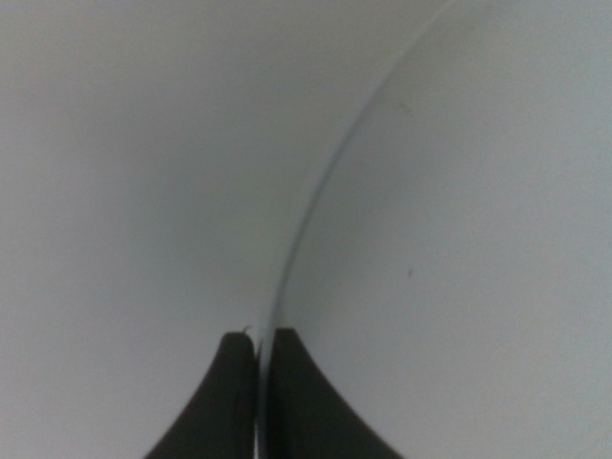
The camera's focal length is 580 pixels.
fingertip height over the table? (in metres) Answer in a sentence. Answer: The tips are 0.063 m up.
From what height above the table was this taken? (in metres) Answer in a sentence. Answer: It's 0.174 m up.
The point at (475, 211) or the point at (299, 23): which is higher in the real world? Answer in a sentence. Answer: It's the point at (475, 211).
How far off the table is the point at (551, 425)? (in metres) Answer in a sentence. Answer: It's 0.034 m up.
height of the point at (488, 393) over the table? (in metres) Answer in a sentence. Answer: Its height is 0.034 m.
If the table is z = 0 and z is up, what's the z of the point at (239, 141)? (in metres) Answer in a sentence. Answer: It's 0.000 m up.
